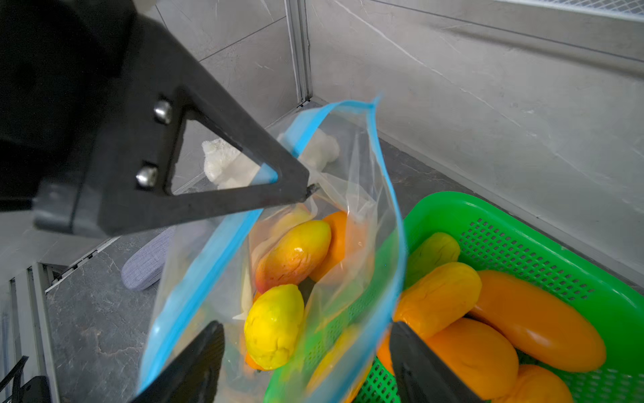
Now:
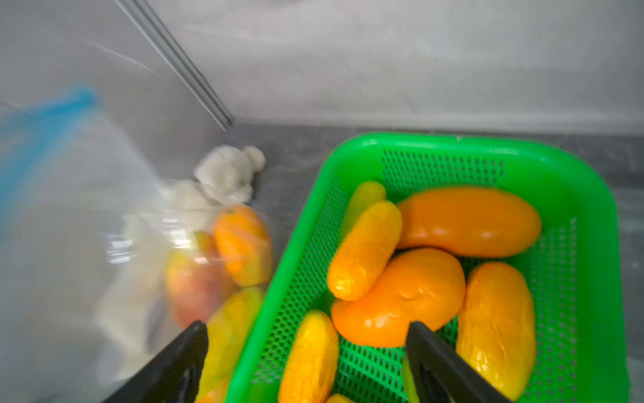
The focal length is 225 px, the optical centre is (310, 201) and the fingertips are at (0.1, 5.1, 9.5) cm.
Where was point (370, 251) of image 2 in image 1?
[447, 306]
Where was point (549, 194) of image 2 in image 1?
[626, 340]
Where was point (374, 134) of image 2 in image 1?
[474, 198]
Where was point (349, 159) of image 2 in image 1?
[443, 208]
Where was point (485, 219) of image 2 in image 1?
[557, 330]
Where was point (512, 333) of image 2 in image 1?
out of view
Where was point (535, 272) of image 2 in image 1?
[579, 396]
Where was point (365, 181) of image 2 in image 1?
[444, 233]
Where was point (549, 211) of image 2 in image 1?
[619, 354]
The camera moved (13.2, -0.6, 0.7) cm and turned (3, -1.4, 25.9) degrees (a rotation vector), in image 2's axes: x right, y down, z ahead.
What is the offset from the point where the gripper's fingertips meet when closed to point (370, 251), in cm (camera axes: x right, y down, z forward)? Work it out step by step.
Match in image 1: (447, 306)
Lens distortion: small
Without the rotation = (447, 306) rotated by (-3, 1.4, -25.9) degrees = (493, 247)
Parallax in x = 493 - 370 = 123 px
Pixels from centre = 493 - 310 = 183 px
Depth = (focal length * move right - pixels from centre * move ahead) / parallax = (225 * 13.2 - 183 * 0.7) / 123 = (2970 - 128.1) / 123 = 2841.9 / 123 = 23.1 cm
Right of the camera ~ 6.1 cm
Down from the camera ~ 4.7 cm
From the fingertips = (right, down, depth) - fingertips = (6.1, 4.7, 23.1) - (0.1, 5.1, 9.5) = (6.0, -0.4, 13.6) cm
Between the fingers? no
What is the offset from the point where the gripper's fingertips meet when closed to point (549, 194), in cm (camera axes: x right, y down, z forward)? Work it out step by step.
Match in image 1: (626, 340)
Lens distortion: small
Without the rotation = (626, 340) rotated by (-3, 1.4, -25.9) degrees = (682, 198)
Parallax in x = 682 - 549 = 133 px
Pixels from centre = 682 - 310 = 372 px
Depth = (focal length * move right - pixels from centre * move ahead) / parallax = (225 * 13.2 - 372 * 0.7) / 133 = (2970 - 260.4) / 133 = 2709.6 / 133 = 20.4 cm
Right of the camera = (x - centre x) * depth / focal length = (549 - 310) * 20.4 / 225 = 21.7 cm
Down from the camera = (y - centre y) * depth / focal length = (194 - 201) * 20.4 / 225 = -0.6 cm
From the fingertips = (right, down, depth) - fingertips = (21.7, -0.6, 20.4) - (0.1, 5.1, 9.5) = (21.6, -5.7, 10.9) cm
Between the fingers? no
